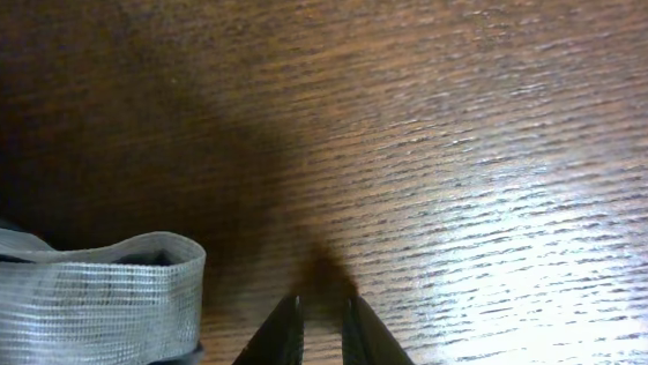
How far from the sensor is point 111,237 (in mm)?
93

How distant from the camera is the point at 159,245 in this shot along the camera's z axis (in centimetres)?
7.7

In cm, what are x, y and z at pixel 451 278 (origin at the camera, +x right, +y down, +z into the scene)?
(3.2, 2.4, 9.4)

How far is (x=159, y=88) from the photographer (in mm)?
82

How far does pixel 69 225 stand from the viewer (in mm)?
92

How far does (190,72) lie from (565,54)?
0.080 m

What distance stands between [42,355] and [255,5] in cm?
7.5

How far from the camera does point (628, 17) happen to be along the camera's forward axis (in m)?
0.077

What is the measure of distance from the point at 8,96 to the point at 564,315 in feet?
0.473

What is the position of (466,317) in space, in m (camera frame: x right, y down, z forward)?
(0.037, 0.035, 0.097)

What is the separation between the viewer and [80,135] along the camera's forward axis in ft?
0.281

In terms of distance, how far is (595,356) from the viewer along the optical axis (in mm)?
99

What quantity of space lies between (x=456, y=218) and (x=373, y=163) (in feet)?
0.080

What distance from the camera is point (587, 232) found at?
9.0cm

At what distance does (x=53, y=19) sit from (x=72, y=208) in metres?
0.043

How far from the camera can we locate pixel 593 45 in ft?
0.256

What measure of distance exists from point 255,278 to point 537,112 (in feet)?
0.252

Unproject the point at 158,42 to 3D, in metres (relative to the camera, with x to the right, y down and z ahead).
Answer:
(-0.035, -0.030, 0.080)
